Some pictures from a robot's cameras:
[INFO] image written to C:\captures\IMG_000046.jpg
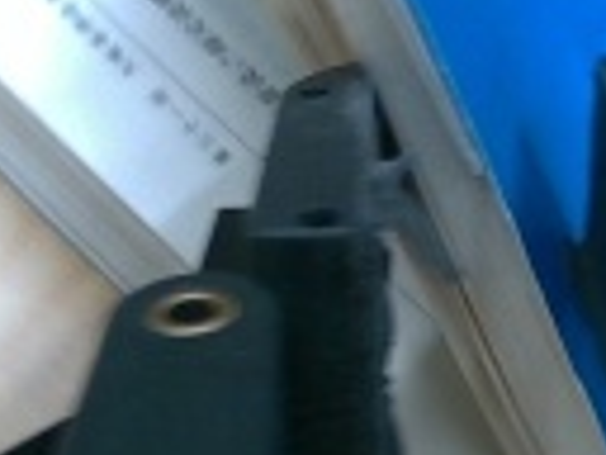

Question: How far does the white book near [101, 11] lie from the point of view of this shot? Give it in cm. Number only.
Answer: 13.9

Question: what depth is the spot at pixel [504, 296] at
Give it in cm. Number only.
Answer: 10.2

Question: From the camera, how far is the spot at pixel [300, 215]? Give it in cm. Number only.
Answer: 8.1

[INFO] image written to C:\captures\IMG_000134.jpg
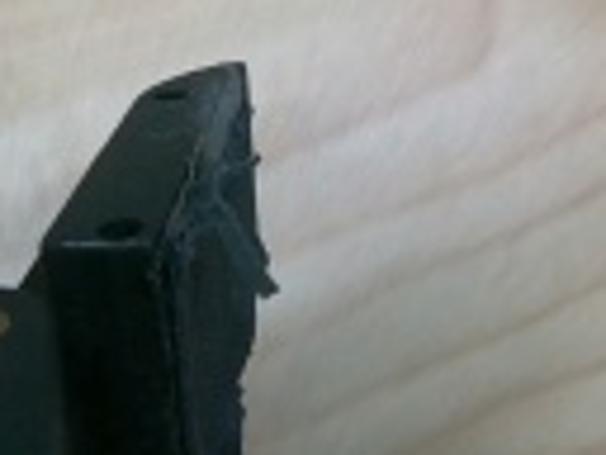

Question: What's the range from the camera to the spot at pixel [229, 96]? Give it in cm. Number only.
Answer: 9.9

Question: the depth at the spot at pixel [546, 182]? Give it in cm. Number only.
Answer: 14.1

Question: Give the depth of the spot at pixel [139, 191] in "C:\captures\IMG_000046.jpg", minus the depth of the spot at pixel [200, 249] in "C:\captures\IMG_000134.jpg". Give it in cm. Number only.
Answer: 4.2

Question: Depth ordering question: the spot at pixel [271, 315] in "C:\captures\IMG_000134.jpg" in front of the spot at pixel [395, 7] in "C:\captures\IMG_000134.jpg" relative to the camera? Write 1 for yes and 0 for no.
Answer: 1

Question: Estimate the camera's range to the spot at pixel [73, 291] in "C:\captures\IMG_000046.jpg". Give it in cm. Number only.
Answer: 15.5

